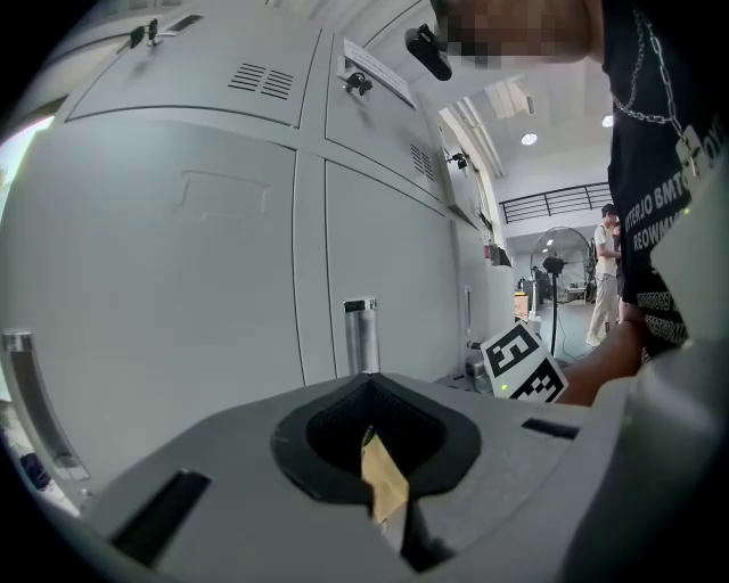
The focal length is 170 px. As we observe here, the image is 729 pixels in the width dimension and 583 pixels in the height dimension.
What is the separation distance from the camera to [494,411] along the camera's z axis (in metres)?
0.055

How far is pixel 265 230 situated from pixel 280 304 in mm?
58

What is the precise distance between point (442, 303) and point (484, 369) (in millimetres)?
140

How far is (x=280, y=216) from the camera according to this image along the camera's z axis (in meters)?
0.124

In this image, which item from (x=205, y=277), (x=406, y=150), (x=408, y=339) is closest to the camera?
(x=205, y=277)

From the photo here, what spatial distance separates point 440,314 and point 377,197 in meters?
0.211

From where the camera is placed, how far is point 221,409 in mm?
85

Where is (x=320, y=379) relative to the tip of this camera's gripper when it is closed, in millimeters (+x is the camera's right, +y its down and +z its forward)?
(-48, 27, 30)

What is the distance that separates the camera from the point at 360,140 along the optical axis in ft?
0.604

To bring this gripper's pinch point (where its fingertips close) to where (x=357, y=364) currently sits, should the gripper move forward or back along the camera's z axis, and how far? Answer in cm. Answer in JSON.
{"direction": "forward", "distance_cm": 5.7}

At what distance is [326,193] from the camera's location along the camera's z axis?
152 millimetres

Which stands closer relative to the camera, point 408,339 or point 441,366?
point 408,339

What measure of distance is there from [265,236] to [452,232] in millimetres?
354

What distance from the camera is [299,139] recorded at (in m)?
0.132

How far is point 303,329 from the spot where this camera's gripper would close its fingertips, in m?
0.067

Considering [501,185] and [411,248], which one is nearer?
[411,248]

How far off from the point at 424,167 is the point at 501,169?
716.3 centimetres

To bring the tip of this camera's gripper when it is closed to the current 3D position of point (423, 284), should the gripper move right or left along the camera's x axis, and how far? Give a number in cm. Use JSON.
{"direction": "right", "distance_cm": 7.8}

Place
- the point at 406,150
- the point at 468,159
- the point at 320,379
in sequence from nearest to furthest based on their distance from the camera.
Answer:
the point at 320,379
the point at 406,150
the point at 468,159

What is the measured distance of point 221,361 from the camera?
9.2 cm

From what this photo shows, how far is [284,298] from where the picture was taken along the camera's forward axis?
0.410ft

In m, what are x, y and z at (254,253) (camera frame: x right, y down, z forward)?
(-0.081, -0.027, 0.112)

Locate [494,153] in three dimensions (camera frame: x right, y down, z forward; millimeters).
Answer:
(3908, -4141, 3631)

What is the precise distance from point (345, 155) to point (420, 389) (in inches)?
9.17

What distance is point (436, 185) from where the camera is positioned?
0.314 m

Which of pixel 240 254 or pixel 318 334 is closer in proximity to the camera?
pixel 240 254

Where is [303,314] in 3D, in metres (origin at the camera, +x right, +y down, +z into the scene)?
(-0.050, 0.020, 0.135)
